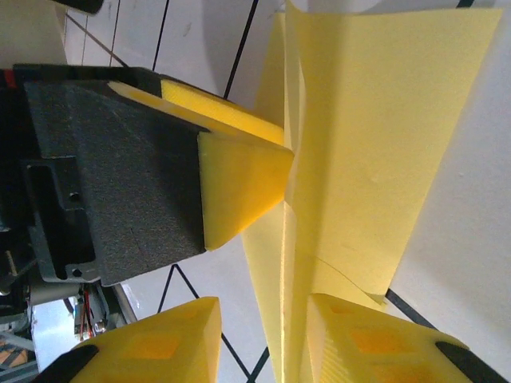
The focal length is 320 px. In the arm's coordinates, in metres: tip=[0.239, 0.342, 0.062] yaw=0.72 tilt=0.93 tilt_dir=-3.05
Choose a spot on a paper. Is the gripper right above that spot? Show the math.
Paper: pixel (375, 119)
Spot straight below the gripper: (353, 280)
Error right in the picture ≈ 0.013 m
Error up in the picture ≈ 0.063 m
Picture right, in the arm's axes = (cos(yaw), sin(yaw)) = (cos(0.72), sin(0.72)) = (0.752, 0.659)
Picture up, in the arm's axes = (-sin(yaw), cos(yaw)) = (-0.659, 0.752)
Move = error right · picture right + error up · picture up = 0.013 · (0.752, 0.659) + 0.063 · (-0.659, 0.752) = (-0.032, 0.056) m
Target = tip + move = (0.239, 0.342) + (-0.032, 0.056) = (0.207, 0.398) m
Distance to move = √((-0.032)² + 0.056²) = 0.064 m
Lined up (within 0.02 m)? 0.064 ≥ 0.02, so no
